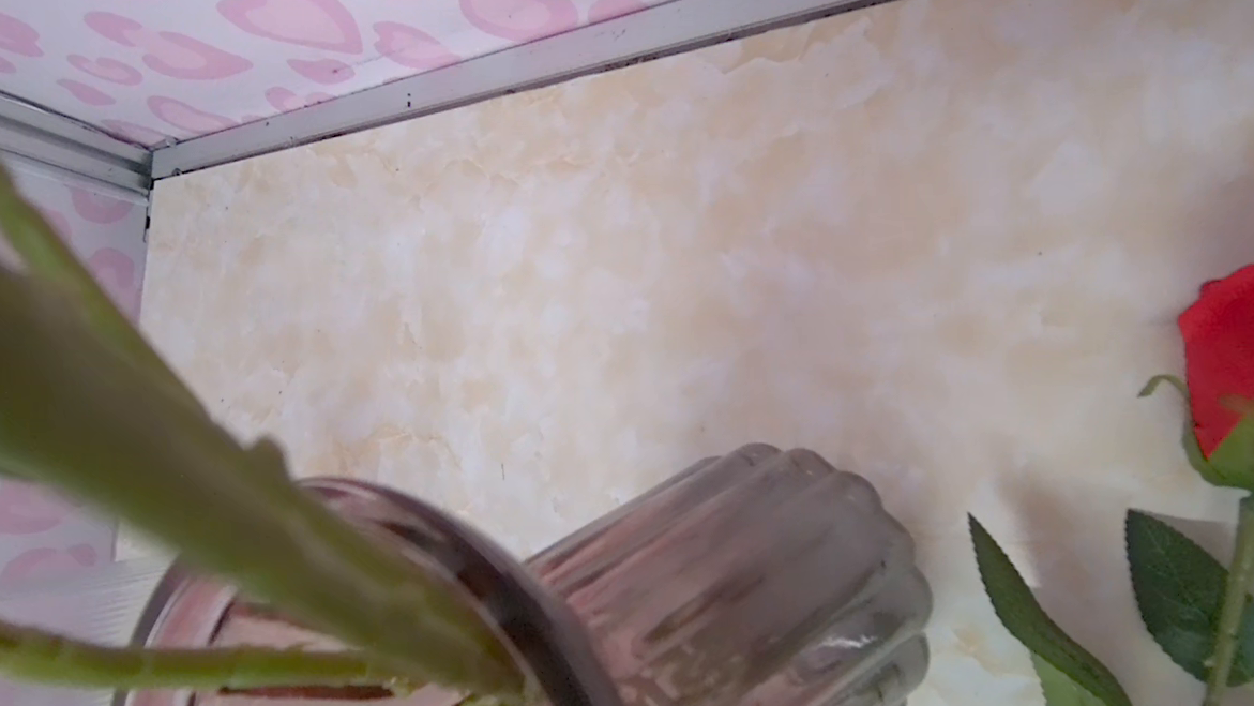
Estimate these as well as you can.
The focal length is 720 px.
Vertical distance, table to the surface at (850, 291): 0 millimetres
